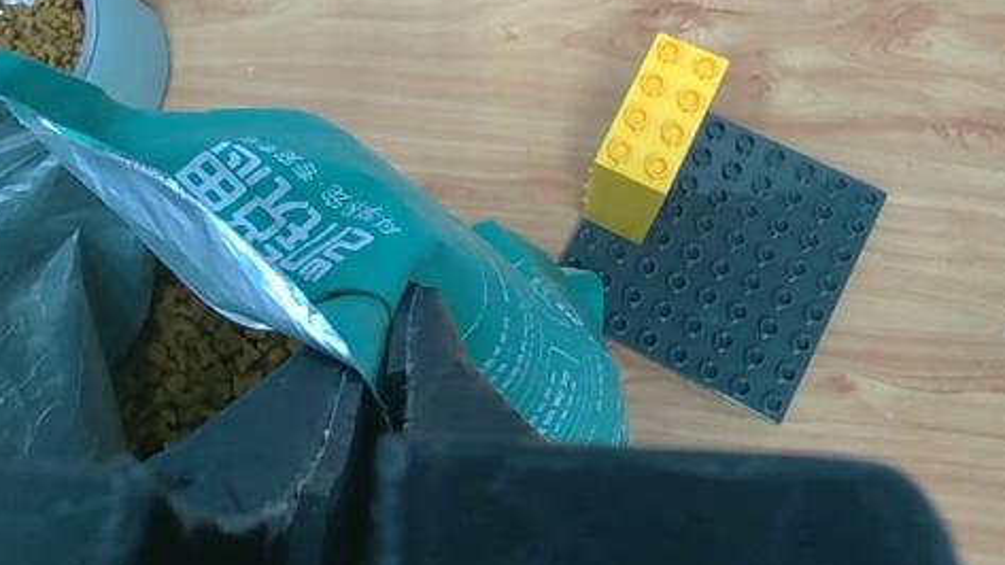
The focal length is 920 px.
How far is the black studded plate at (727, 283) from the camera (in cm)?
47.1
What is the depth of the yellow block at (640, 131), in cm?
36.3
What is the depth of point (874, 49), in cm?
47.7
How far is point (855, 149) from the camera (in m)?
0.466
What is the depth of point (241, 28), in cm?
53.0
